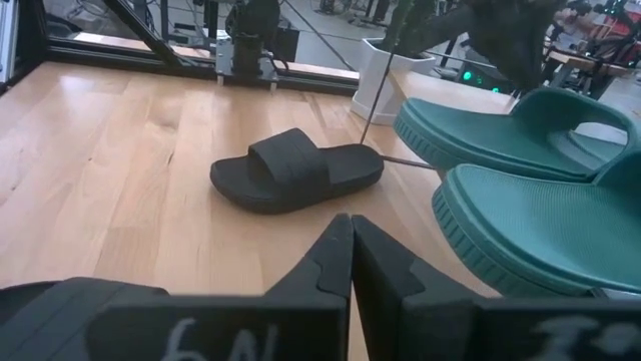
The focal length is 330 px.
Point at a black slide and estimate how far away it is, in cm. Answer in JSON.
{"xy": [290, 174], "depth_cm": 37.4}
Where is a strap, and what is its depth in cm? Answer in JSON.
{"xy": [287, 153], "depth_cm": 38.9}
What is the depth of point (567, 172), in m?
0.228
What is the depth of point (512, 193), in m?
0.184
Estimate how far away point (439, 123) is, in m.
0.222
